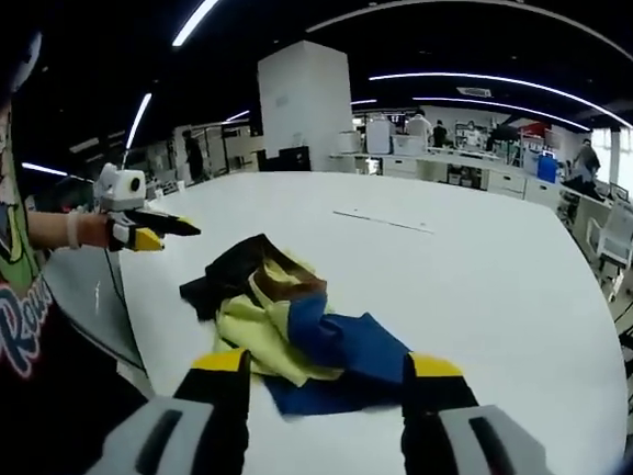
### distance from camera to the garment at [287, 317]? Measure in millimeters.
203 millimeters from the camera.

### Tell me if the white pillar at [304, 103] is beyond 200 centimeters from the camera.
Yes

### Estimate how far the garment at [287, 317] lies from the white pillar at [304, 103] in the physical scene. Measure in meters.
Just about 2.974 meters.

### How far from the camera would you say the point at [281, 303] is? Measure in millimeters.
About 225 millimeters from the camera.

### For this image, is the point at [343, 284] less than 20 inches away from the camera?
Yes

